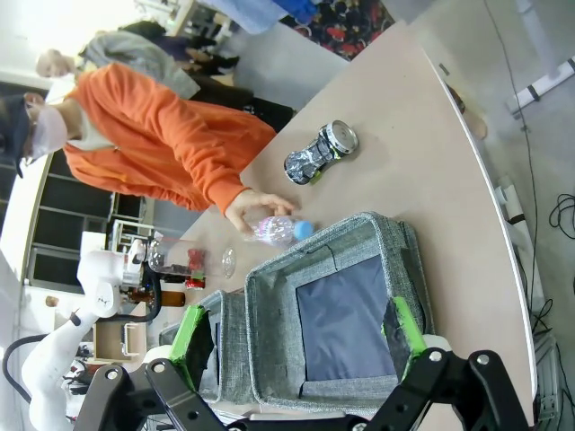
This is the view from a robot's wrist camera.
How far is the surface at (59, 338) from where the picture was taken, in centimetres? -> 65 cm
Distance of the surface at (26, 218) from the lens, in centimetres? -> 449 cm
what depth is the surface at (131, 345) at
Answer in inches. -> 85 in
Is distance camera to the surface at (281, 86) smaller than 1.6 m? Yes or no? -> no
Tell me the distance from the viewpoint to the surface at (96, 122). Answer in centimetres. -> 71 cm
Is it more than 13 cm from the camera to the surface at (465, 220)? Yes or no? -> yes
